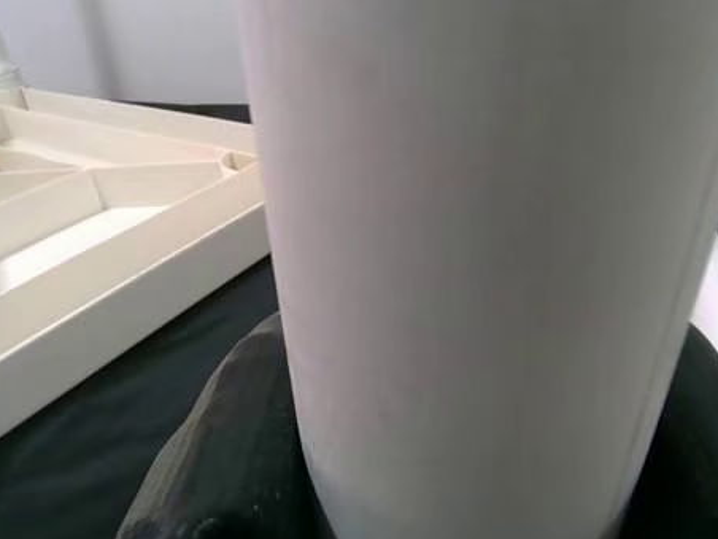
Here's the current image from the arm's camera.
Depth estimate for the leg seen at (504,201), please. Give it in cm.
5.1

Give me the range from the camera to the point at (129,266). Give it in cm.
37.5

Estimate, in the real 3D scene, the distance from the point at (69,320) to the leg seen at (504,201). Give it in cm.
29.2

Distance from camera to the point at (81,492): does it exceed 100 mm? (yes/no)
yes

